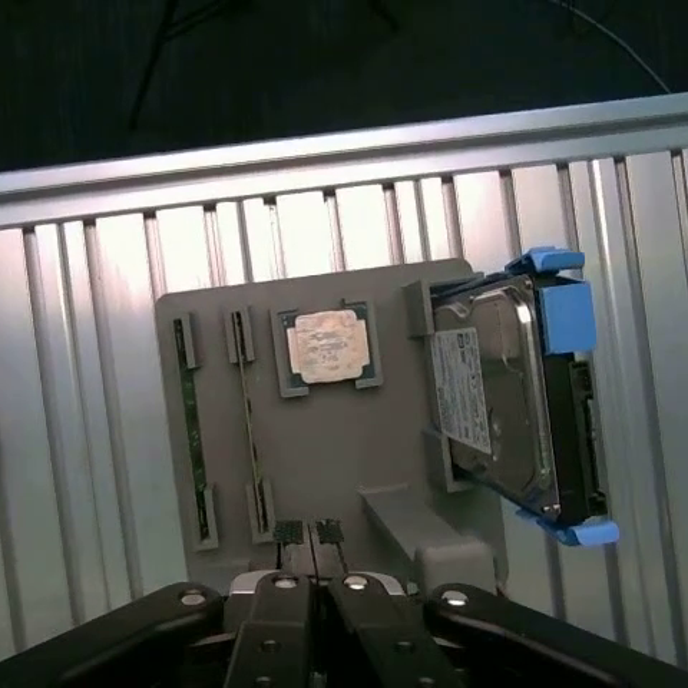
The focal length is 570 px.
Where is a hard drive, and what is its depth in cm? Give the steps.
Position in the image: (515, 333)
Edges: (508, 270), (523, 509)
Apparent size = sqrt((523 - 508)**2 + (509 - 270)**2) = 239 px
Physical size ~ 10.5 cm
Depth = focal length * physical size / apparent size = 570 * 10.5 / 239 = 25.0 cm
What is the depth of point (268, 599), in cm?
9.9
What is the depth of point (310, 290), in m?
0.36
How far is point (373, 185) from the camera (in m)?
0.38
